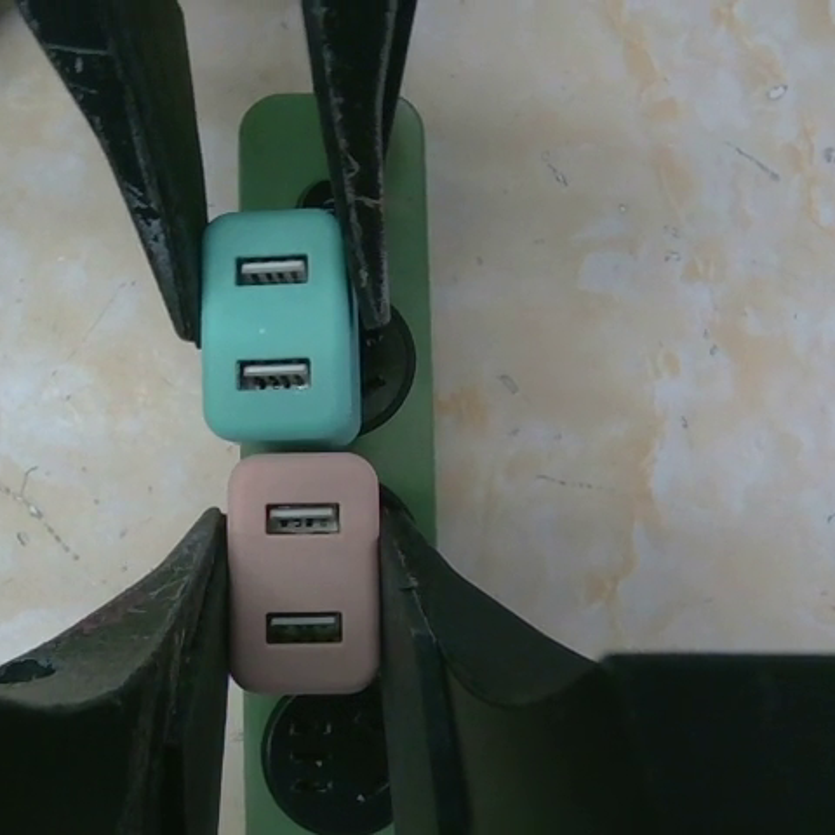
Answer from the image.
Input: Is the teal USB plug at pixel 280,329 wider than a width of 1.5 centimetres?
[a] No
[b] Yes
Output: [b] Yes
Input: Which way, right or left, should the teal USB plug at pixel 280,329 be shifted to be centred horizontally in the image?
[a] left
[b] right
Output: [b] right
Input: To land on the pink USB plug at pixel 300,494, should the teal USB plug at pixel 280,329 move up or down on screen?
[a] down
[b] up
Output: [a] down
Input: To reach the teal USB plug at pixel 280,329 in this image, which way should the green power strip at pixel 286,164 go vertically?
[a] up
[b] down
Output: [b] down
